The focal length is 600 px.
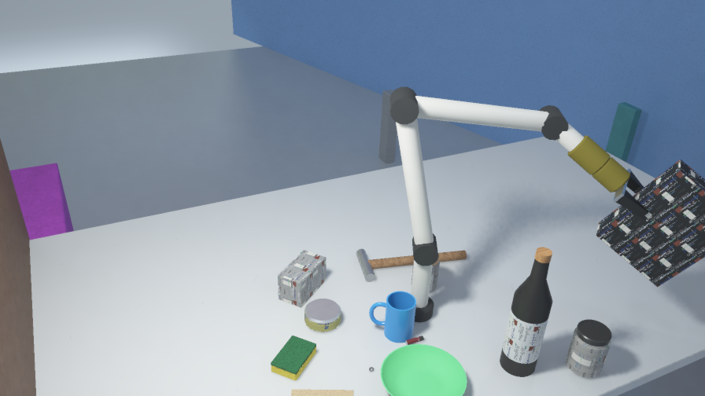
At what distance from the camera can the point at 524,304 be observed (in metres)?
1.194

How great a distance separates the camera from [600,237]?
1.311 metres

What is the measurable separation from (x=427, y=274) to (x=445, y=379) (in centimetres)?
23.3

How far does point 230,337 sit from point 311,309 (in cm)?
19.1

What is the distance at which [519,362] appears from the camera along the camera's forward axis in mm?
1262

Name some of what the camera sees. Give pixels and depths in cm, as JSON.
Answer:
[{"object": "hammer", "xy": [398, 262], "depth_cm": 158.5}, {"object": "box", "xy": [662, 226], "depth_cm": 124.2}, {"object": "bottle", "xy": [528, 319], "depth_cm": 120.2}]

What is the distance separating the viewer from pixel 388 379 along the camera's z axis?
1241 mm

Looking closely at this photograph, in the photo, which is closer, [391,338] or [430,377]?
[430,377]

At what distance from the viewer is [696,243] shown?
1228 mm

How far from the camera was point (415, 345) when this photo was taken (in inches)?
51.28

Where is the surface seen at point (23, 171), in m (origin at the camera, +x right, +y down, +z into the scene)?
(-1.198, -0.096, 2.192)

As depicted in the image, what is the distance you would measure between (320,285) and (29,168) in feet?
4.426

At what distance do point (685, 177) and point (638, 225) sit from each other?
14.1 centimetres

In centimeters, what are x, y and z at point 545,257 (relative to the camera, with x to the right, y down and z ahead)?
(36.8, 11.3, 114.9)

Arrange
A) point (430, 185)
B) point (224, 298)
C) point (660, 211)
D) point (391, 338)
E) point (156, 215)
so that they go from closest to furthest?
point (660, 211) → point (391, 338) → point (224, 298) → point (156, 215) → point (430, 185)

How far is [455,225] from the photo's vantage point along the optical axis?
1.785 meters

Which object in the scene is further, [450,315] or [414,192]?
[450,315]

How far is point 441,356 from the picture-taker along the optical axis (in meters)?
1.291
